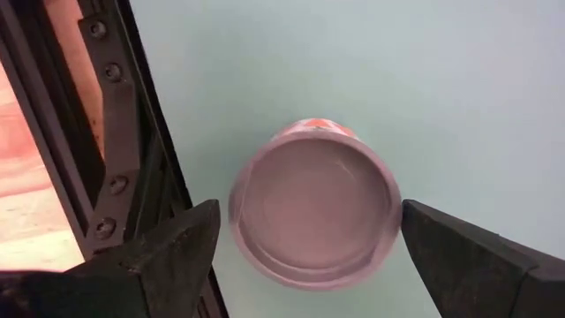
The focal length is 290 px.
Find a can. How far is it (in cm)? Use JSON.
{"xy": [314, 209], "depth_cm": 10.9}
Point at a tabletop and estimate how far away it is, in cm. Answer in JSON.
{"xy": [424, 79], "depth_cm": 14.3}
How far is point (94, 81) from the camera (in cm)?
15.4
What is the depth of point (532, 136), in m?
0.147
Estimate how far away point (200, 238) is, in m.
0.087
